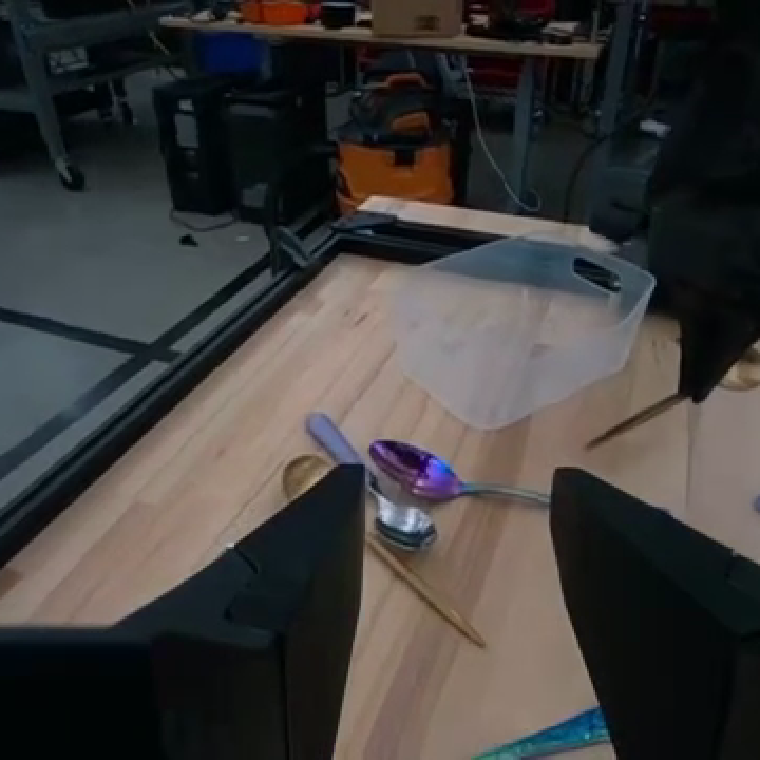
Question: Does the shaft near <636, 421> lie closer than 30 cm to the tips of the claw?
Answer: no

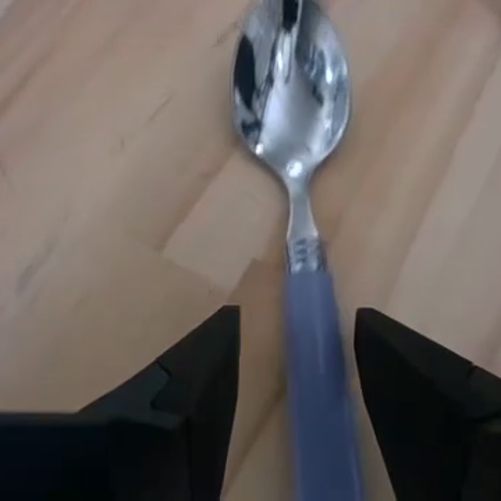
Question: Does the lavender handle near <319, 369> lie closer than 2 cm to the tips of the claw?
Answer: yes

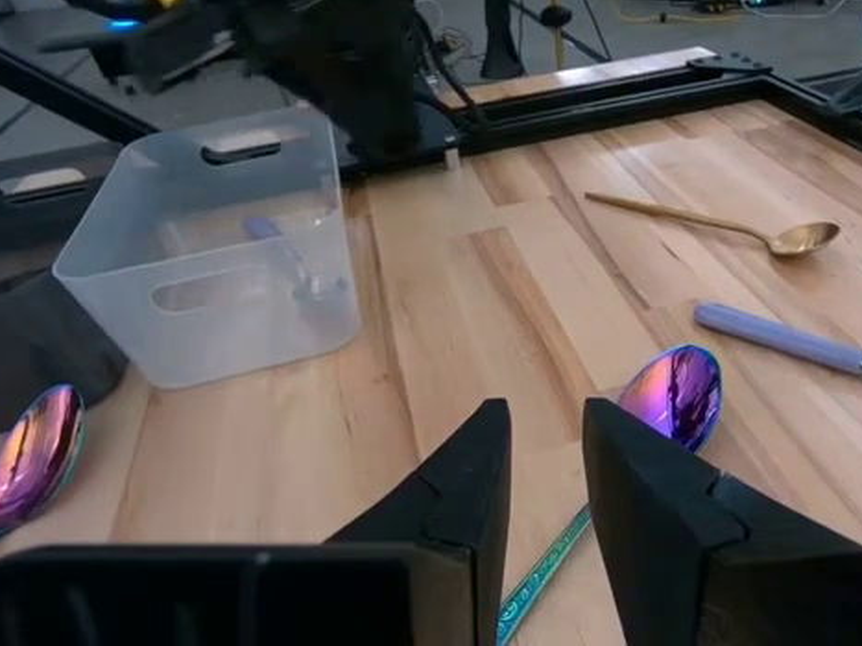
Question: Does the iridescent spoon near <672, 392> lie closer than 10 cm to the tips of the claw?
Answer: no

